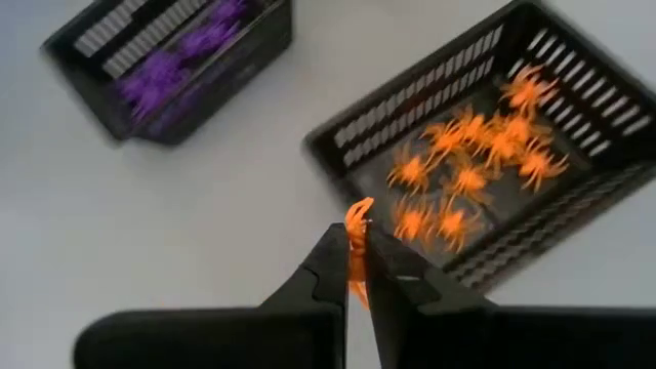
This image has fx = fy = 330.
**Question:** How far off is pixel (38,214) from whoever took this picture?
A. 10.4 inches B. 23.8 inches C. 36.2 inches D. 15.7 inches
**Answer:** A.

**Question:** What's the distance from my viewpoint to pixel (339,55)?
A. 18.7 inches B. 10.2 inches
**Answer:** B.

**Question:** what is distance of pixel (187,199) to the camera
A. 9.7 inches B. 40.2 inches C. 19.8 inches D. 4.8 inches
**Answer:** A.

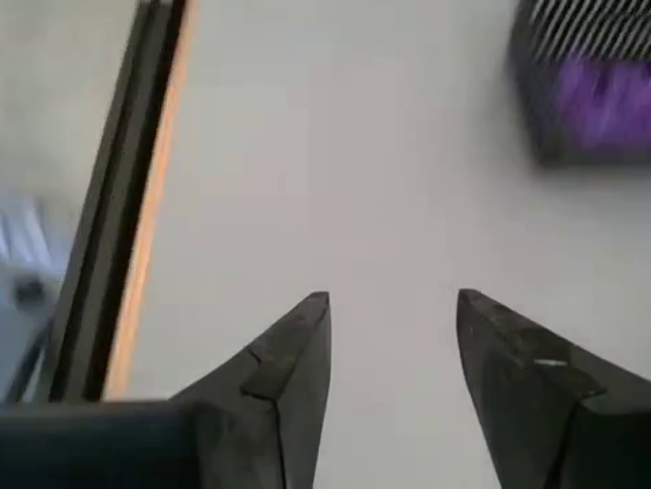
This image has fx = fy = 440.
**Question:** How far off is pixel (596,314) from whoever took this picture?
A. 16.0 inches B. 29.7 inches C. 8.7 inches
**Answer:** C.

**Question:** What's the distance from my viewpoint to pixel (194,355)?
A. 4.7 inches B. 1.5 inches C. 2.7 inches D. 8.3 inches
**Answer:** D.

**Question:** what is distance of pixel (90,196) to the camera
A. 18.7 inches B. 9.2 inches
**Answer:** B.

